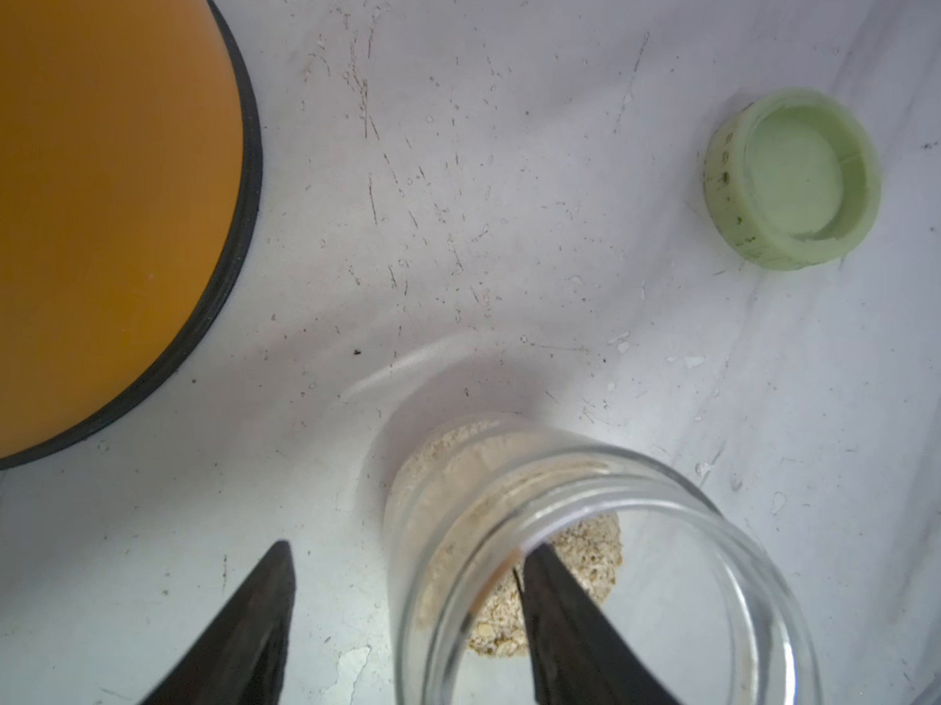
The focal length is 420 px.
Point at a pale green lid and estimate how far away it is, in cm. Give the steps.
Position in the image: (792, 171)
Endpoints: (764, 97), (819, 262)
Size in pixels = sqrt((819 - 764)^2 + (262 - 97)^2) = 174 px
Actual size: about 7.7 cm
Distance from the camera = focal length * actual size / size in pixels = 420 * 7.7 / 174 = 18.6 cm
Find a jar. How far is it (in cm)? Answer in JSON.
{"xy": [706, 621], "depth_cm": 18.6}
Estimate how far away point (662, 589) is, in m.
0.185
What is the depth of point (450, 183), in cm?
18.8
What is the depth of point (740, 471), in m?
0.194
